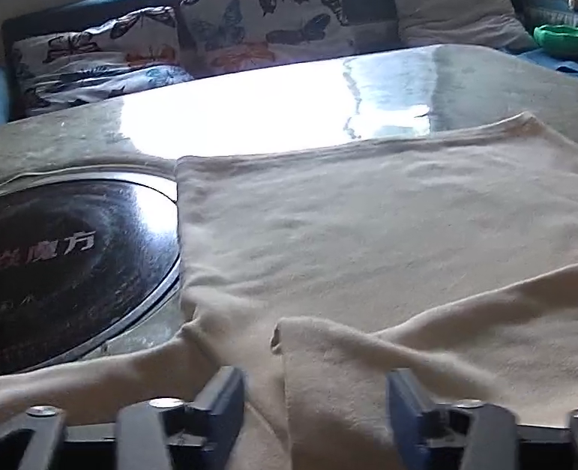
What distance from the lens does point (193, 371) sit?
7.68 inches

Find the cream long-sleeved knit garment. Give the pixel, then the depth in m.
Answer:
[389, 229], 0.292 m

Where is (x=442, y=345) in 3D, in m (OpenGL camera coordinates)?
(0.058, -0.042, -0.202)

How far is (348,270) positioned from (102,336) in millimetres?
119

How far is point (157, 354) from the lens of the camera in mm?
198

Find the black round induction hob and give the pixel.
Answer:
(14, 273)

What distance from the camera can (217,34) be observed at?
6.191 feet

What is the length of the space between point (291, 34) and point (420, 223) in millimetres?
1804

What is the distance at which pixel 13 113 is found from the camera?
5.289 feet

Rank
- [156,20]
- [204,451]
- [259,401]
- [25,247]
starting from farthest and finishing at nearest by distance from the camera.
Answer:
[156,20], [25,247], [259,401], [204,451]

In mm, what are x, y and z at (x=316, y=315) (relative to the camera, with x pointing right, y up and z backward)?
(12, -34, -232)

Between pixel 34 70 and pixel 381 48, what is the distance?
4.426 ft

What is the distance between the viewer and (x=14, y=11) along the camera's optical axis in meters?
1.779

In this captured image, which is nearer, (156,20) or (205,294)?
(205,294)

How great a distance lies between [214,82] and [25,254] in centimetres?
36.8

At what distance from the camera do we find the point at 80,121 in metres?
0.537

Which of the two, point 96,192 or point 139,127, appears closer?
point 96,192

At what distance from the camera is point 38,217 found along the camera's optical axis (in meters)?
0.354

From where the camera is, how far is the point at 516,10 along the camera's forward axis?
7.504 feet
